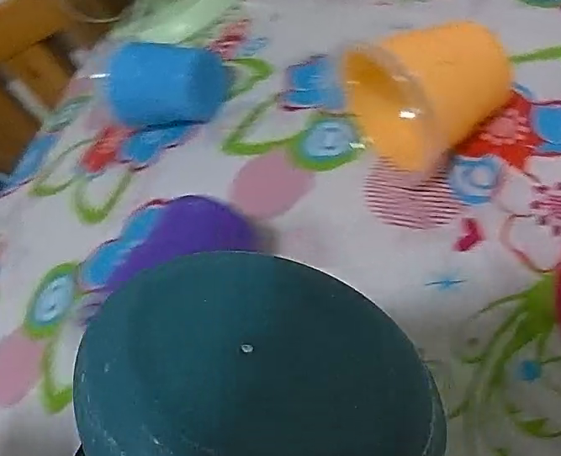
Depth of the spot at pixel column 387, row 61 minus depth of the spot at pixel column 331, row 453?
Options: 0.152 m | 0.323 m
0.152 m

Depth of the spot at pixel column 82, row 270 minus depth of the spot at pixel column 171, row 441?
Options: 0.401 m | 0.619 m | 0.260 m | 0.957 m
0.260 m

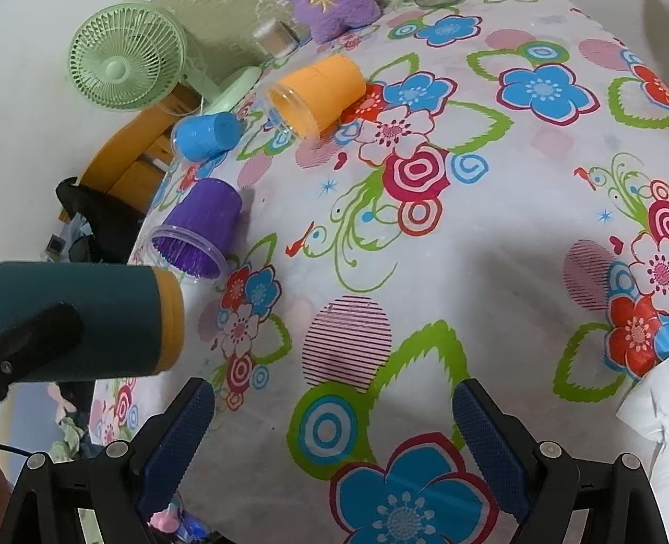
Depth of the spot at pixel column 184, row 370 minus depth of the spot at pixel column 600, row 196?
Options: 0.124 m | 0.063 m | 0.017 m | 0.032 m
0.124 m

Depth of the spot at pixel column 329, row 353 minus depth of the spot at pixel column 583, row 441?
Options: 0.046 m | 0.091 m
0.091 m

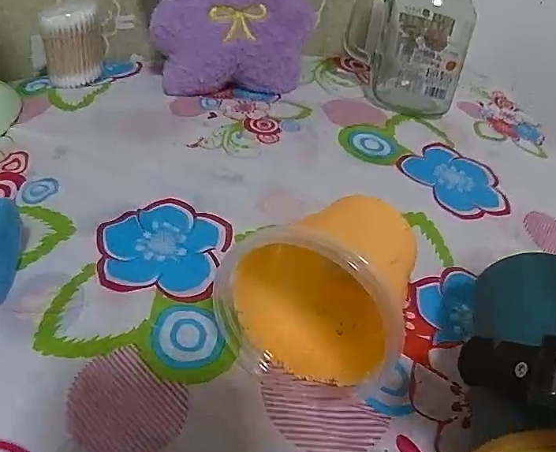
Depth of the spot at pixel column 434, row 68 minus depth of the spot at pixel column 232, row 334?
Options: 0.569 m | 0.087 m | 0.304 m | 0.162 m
0.162 m

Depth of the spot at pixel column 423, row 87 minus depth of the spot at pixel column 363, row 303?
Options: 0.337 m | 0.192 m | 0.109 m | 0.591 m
0.192 m

